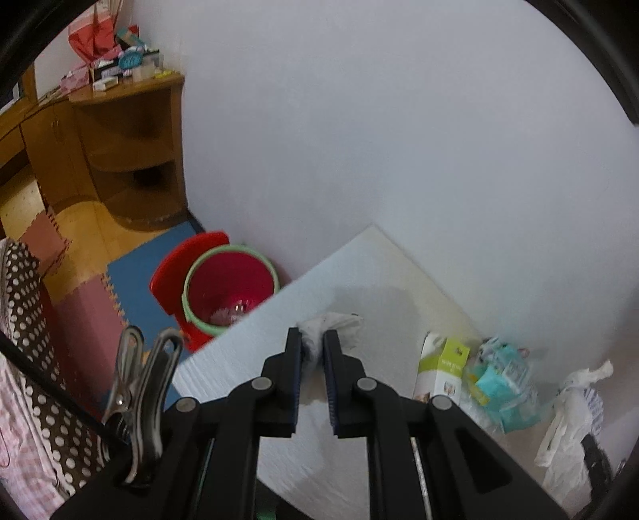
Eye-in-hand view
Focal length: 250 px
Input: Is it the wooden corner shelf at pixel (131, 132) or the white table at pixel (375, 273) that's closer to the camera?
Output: white table
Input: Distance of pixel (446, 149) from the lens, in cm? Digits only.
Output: 29
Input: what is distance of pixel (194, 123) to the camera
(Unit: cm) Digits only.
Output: 67
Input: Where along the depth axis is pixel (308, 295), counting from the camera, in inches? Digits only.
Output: 13
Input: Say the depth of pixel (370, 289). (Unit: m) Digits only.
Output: 0.37
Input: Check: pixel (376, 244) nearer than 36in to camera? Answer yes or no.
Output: yes
